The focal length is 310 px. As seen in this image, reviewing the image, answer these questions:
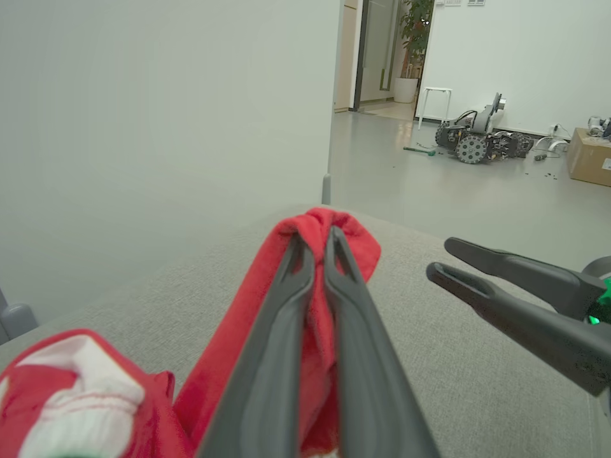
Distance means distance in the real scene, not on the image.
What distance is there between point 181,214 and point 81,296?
253 mm

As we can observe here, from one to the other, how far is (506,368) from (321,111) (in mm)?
887

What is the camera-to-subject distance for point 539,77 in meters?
2.616

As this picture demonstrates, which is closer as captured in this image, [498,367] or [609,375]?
[609,375]

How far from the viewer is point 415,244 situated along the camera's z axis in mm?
509

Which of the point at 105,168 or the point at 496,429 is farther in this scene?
the point at 105,168

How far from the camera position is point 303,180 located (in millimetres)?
1057

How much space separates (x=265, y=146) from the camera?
861mm

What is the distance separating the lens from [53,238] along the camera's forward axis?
0.532 metres

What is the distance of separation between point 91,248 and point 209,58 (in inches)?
17.91

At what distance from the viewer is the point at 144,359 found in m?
0.278

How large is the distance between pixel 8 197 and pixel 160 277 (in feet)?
0.996

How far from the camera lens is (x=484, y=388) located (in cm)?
28.3

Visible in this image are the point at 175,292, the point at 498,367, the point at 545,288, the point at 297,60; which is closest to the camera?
the point at 545,288

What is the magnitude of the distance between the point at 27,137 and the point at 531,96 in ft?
11.511

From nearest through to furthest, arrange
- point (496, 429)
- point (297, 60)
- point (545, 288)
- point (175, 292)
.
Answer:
1. point (545, 288)
2. point (496, 429)
3. point (175, 292)
4. point (297, 60)

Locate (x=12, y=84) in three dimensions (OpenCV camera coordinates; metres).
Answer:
(-0.421, -0.207, 0.422)

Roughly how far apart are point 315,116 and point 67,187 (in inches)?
27.89

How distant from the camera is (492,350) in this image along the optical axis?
32.4 centimetres

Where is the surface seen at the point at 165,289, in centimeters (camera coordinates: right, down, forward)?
(-16.7, 7.2, 37.3)

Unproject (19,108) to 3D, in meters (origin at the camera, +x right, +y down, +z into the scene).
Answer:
(-0.422, -0.178, 0.437)

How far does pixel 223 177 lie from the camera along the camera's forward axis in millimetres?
780

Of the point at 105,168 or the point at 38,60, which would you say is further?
the point at 105,168
